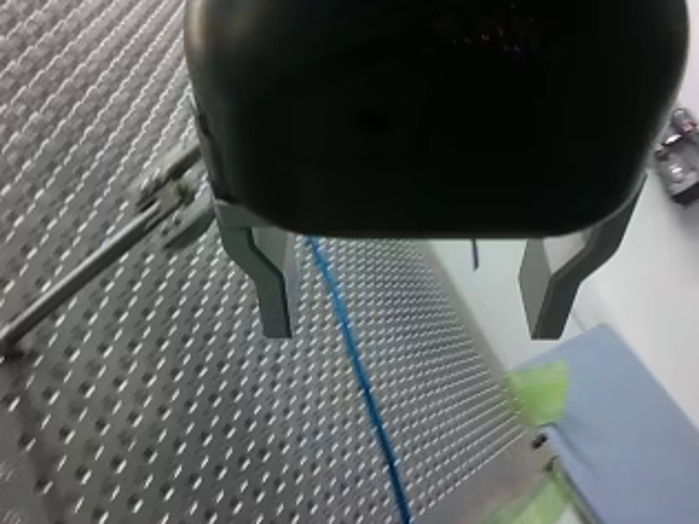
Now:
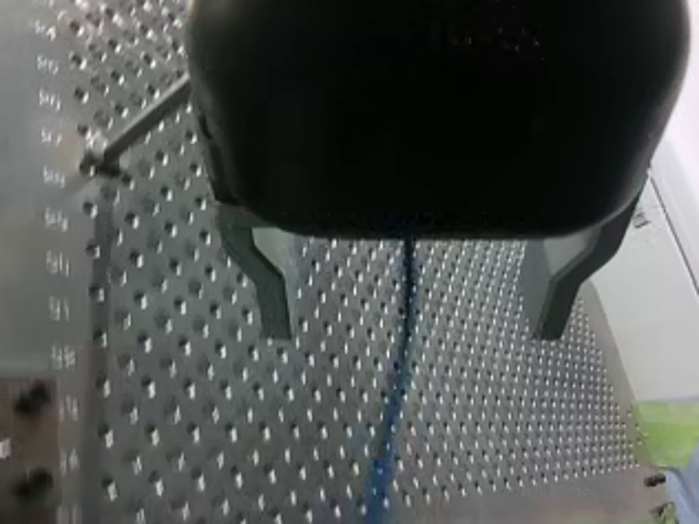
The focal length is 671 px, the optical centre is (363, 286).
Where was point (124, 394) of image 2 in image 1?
out of view
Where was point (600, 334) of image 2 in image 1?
[468, 324]
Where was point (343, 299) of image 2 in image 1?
[255, 389]
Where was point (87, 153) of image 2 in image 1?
out of view
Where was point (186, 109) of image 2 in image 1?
[65, 255]
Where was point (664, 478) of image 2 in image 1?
[546, 436]
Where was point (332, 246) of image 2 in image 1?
[232, 340]
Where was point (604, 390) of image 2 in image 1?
[483, 375]
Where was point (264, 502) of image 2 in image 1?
out of view
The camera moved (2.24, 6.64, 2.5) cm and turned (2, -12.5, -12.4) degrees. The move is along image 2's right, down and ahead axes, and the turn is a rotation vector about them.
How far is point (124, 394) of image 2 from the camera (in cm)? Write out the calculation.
Match in image 1: out of view, so can't triangulate
Estimated depth ≈ 26.7 cm
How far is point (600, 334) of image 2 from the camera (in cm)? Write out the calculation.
Match in image 1: (468, 324)
Lens distortion: small
Without the rotation = (468, 324) rotated by (-2, 12.5, 12.4) degrees = (611, 390)
Disparity in y = 390 - 334 = 56 px
Pixels from centre = 390 - 286 = 104 px
Depth = (focal length · move down - pixels from centre · move ahead) / disparity = (671 · 6.64 - 104 · 2.5) / 56 = (4455.44 - 260) / 56 = 4195.44 / 56 = 74.9 cm
